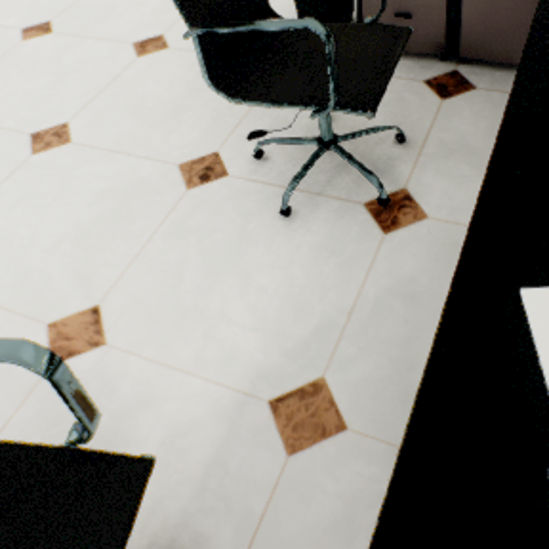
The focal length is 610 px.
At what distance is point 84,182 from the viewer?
7.72 feet

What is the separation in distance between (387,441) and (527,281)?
79cm

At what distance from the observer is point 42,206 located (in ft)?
7.55

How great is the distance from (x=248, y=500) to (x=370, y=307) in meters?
0.60

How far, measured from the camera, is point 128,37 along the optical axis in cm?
304

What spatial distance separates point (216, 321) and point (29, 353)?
91cm

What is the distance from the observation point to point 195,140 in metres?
2.41

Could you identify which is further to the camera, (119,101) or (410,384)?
(119,101)

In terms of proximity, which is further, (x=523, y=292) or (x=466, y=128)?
(x=466, y=128)

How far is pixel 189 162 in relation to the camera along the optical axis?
7.64 feet

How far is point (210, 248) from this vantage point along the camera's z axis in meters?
2.03

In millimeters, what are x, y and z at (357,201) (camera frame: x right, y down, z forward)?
(286, -260, 2056)

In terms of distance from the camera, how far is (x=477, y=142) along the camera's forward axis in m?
2.14

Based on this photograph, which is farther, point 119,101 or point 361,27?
point 119,101

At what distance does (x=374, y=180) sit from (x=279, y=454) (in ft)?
2.96

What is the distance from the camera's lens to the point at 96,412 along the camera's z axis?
3.68ft

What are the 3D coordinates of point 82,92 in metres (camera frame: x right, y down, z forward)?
(-0.87, -0.85, 2.77)

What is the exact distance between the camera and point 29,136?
2608mm

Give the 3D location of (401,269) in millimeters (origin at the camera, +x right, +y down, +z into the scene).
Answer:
(388, -24, 1847)

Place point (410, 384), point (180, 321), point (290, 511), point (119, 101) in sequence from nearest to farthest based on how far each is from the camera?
point (290, 511)
point (410, 384)
point (180, 321)
point (119, 101)

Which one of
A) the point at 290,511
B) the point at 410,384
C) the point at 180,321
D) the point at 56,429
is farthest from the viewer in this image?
the point at 180,321

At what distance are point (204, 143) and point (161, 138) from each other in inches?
7.8

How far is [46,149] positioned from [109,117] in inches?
11.3
